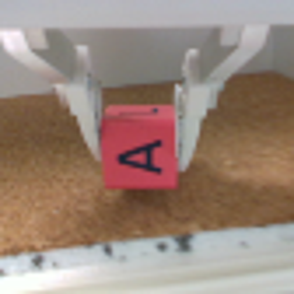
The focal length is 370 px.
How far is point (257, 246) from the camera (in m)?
0.17
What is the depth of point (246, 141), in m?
0.26
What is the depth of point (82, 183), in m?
0.22
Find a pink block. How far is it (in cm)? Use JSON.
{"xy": [138, 141], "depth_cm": 18.6}
